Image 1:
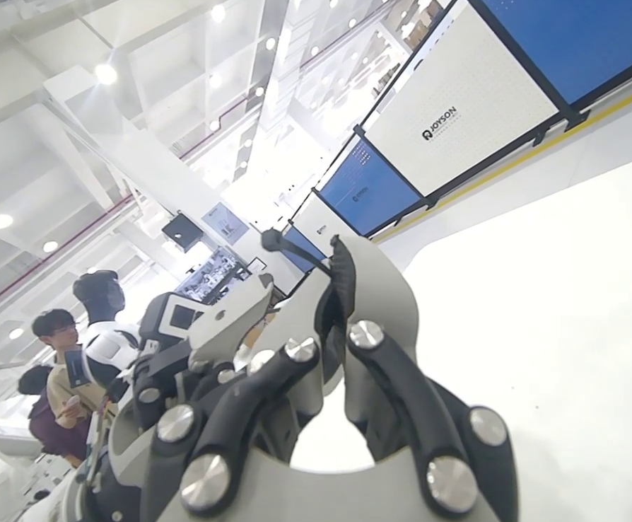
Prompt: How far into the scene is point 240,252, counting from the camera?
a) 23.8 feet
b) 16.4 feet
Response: b

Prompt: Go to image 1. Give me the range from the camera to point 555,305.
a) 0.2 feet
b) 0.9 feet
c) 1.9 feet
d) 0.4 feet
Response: b

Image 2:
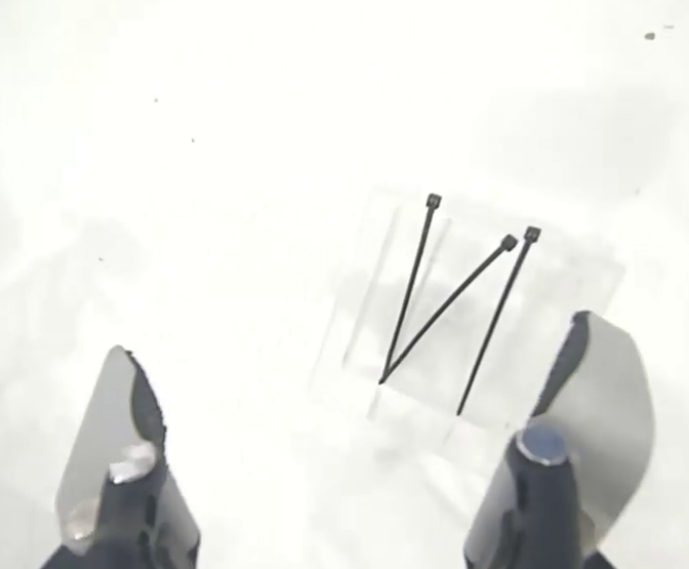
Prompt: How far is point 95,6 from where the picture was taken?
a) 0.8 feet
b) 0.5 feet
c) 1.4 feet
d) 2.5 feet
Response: a

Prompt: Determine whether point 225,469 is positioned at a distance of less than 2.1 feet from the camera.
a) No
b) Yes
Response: b

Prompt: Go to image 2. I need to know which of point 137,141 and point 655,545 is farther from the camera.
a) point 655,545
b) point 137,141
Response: b

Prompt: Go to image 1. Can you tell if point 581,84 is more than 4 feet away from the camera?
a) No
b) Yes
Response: b

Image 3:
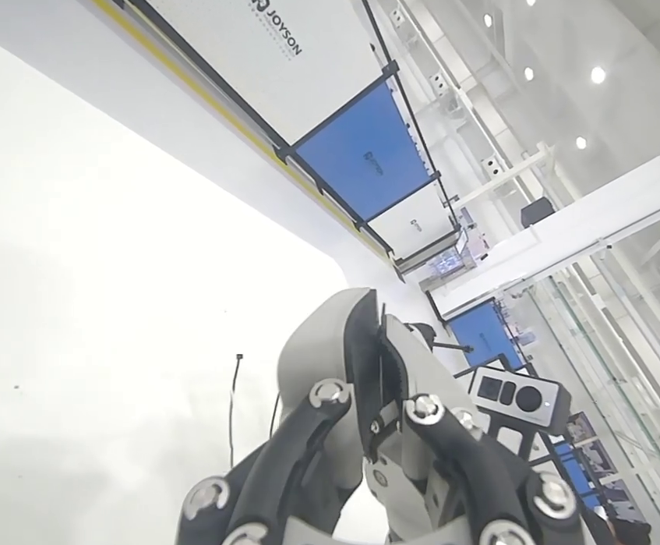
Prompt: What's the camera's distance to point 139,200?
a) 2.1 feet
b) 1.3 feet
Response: b

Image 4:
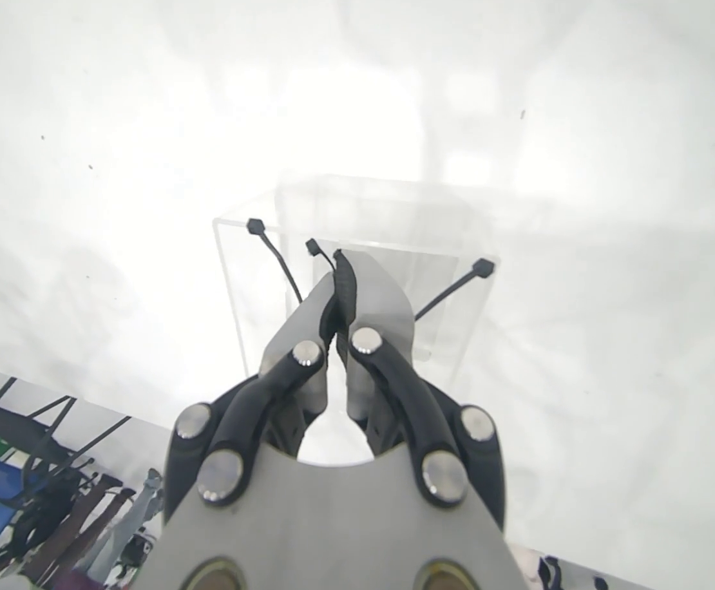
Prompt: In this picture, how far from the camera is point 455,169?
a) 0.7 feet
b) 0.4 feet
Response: b

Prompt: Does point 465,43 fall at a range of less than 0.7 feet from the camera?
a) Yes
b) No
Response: a

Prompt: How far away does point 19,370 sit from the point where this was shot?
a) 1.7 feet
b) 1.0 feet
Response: b

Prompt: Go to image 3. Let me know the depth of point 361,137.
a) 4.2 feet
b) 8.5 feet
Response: b

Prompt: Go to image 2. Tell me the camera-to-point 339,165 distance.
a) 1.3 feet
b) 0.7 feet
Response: b

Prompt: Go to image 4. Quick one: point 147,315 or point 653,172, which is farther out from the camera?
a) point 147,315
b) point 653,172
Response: a

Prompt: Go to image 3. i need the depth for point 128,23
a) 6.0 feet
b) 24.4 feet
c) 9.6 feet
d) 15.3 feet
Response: a

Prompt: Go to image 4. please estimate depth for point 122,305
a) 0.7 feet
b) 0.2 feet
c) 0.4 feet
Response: a

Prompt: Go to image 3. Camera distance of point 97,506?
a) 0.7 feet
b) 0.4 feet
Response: a

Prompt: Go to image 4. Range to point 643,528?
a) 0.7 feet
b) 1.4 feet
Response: a

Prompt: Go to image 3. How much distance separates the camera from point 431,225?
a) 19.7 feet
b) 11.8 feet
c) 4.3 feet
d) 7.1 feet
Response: b

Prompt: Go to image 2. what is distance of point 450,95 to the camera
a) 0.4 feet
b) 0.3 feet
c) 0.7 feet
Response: c

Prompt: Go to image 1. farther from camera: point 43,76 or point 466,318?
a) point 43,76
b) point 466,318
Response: a

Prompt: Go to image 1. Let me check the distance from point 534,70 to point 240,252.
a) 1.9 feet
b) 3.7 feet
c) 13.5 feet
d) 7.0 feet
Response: c

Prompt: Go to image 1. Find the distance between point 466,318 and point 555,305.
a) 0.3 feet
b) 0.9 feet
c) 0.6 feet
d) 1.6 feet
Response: a

